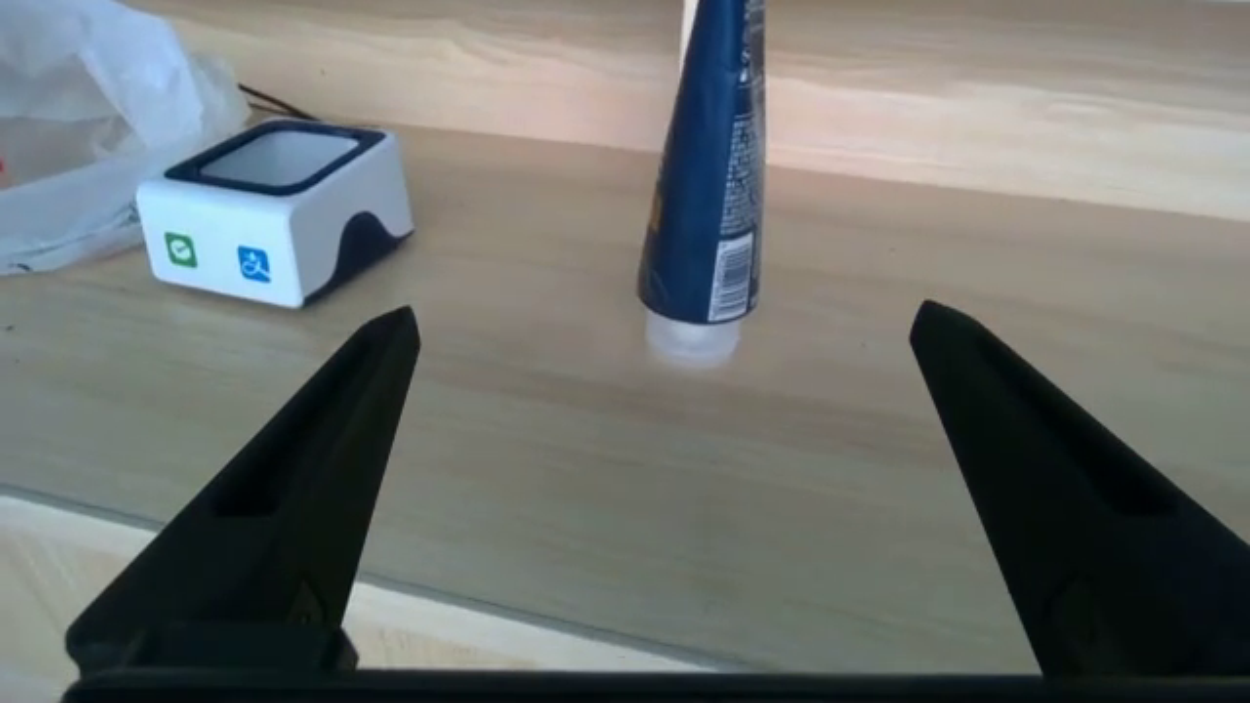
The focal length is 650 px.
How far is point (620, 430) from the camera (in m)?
0.273
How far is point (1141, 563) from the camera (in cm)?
7.0
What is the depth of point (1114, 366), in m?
0.339
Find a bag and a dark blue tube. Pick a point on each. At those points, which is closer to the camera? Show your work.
Bag: at (114, 106), depth ≈ 51.1 cm
Dark blue tube: at (700, 252), depth ≈ 27.1 cm
Comparison: 27.1 < 51.1
Answer: dark blue tube
